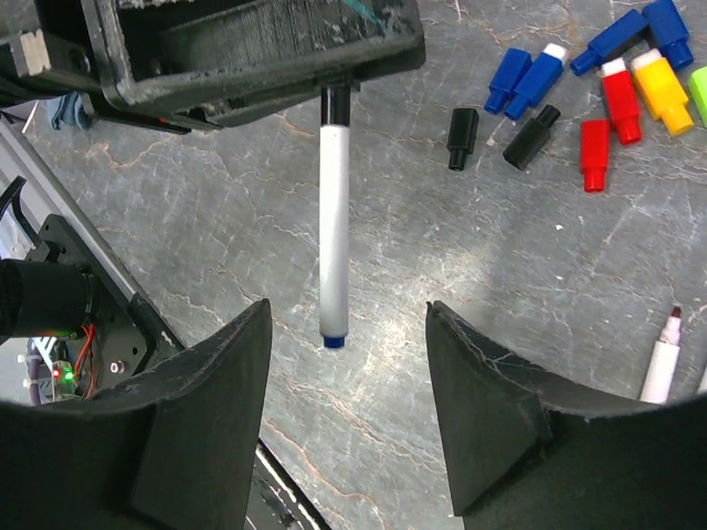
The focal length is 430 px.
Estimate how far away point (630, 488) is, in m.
0.046
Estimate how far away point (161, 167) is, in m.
0.363
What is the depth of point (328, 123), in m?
0.128
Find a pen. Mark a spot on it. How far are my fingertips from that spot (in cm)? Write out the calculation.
Where the fingertips would meet: at (348, 315), depth ~ 14.9 cm
Pen: at (334, 221), depth ~ 13.3 cm
Ahead = object depth - fingertip depth = 13.3 - 14.9 = -1.6 cm
Right of the fingertips ~ -0.4 cm
Down from the fingertips ~ -3.1 cm
Total distance = sqrt(ahead**2 + right**2 + down**2) = sqrt((-1.6)**2 + (-0.4)**2 + (-3.1)**2) = 3.5 cm
